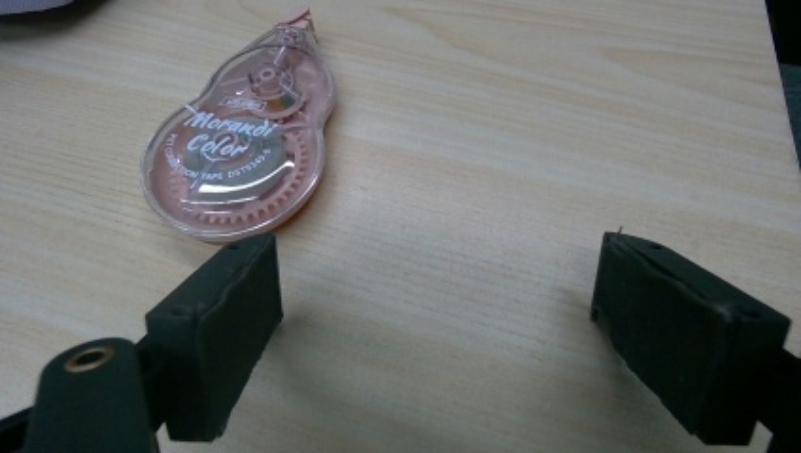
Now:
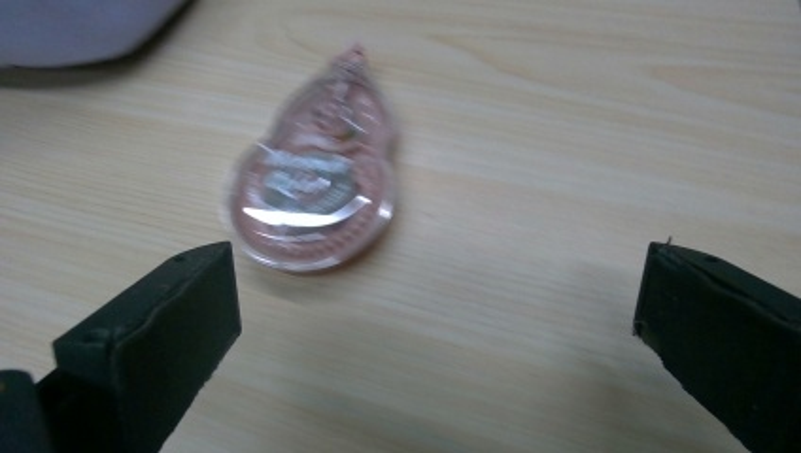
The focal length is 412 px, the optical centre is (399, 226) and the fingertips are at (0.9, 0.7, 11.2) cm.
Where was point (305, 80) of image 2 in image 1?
[246, 45]
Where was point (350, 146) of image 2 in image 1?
[285, 113]
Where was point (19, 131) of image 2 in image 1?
out of view
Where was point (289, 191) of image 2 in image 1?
[213, 156]
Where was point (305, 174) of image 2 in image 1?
[231, 139]
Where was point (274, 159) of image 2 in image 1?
[201, 122]
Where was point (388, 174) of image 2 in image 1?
[320, 143]
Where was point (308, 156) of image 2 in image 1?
[238, 121]
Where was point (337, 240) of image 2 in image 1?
[258, 209]
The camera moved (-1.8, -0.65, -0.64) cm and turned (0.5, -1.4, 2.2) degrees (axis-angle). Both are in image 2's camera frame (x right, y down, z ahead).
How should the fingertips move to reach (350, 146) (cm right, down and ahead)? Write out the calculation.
Match in image 1: (285, 113)
Lens distortion: small
With the camera's turn undone = (285, 113) rotated by (-0.5, 1.4, -2.2) degrees = (292, 122)
Disparity in x = 292 - 350 = -58 px
Pixels from centre = 292 - 399 = -107 px
Depth = (focal length * move right - pixels from centre * move ahead) / disparity = (412 * (-1.8) - (-107) * (-0.64)) / (-58) = (-741.6 - 68.48) / (-58) = -810.08 / (-58) = 14.0 cm
Right of the camera = (x - centre x) * depth / focal length = (350 - 399) * 14.0 / 412 = -1.7 cm
Down from the camera = (y - centre y) * depth / focal length = (146 - 226) * 14.0 / 412 = -2.7 cm
From the fingertips = (right, down, depth) - fingertips = (-1.7, -2.7, 14.0) - (0.9, 0.7, 11.2) = (-2.6, -3.4, 2.8) cm
Between the fingers? no
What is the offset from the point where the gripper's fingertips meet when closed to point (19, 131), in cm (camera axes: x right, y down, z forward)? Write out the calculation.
Match in image 1: out of view, so can't triangulate
Depth by eye ~ 16.6 cm
Right of the camera ~ -15.5 cm
Down from the camera ~ -3.9 cm
From the fingertips = (right, down, depth) - fingertips = (-15.5, -3.9, 16.6) - (0.9, 0.7, 11.2) = (-16.4, -4.6, 5.4) cm
Between the fingers? no
